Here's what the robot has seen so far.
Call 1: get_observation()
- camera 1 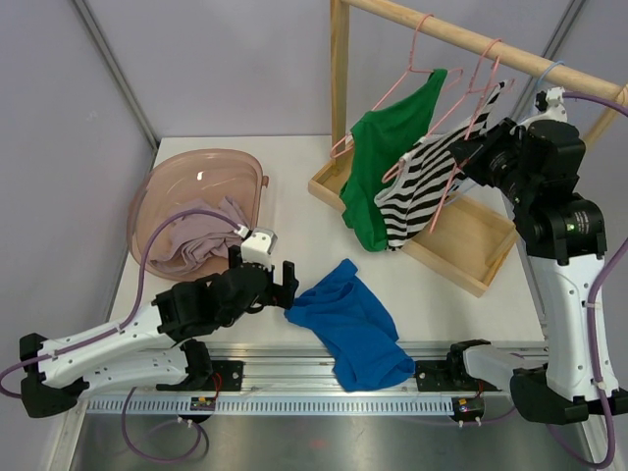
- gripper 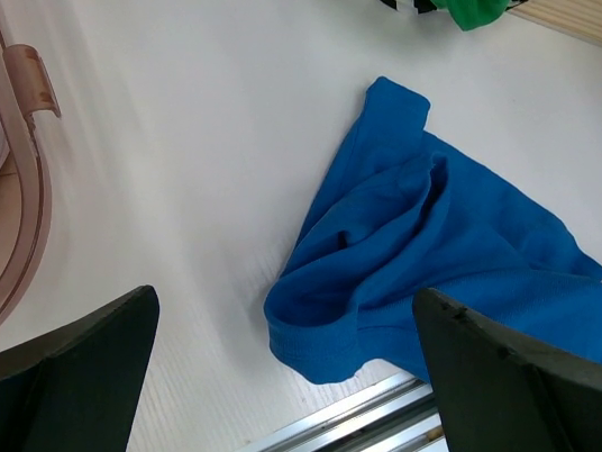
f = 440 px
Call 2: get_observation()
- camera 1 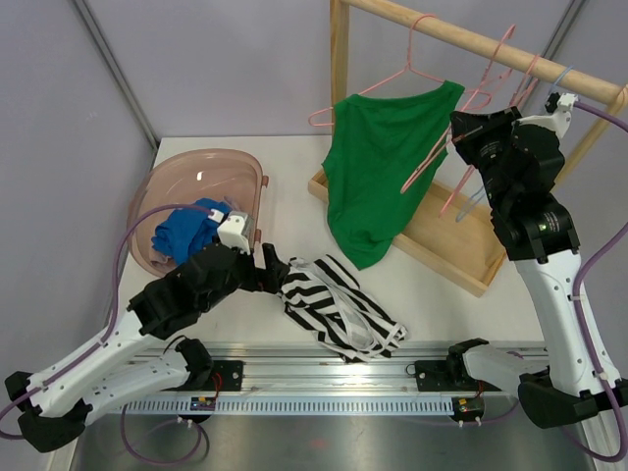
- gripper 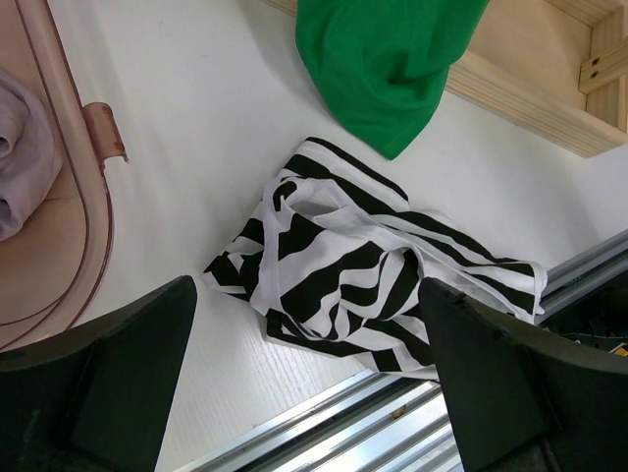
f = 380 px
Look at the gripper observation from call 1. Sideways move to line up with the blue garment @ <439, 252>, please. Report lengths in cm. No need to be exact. Right: 11 centimeters
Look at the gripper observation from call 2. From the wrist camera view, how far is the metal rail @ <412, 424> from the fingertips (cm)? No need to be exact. Roughly 30 centimeters
